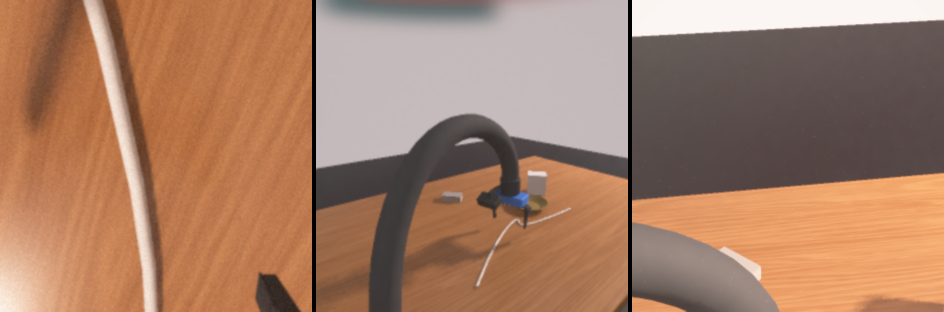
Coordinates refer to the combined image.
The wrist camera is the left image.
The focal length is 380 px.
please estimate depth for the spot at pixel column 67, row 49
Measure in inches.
About 5.2in.
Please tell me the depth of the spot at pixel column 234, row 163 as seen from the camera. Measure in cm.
15.5cm, roughly.
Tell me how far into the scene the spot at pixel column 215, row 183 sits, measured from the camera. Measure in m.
It's about 0.159m away.
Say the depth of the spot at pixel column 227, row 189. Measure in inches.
Somewhere near 6.3in.
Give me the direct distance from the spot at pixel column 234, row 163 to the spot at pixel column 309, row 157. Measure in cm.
About 2.9cm, straight-line.
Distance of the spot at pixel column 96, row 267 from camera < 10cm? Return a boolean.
false
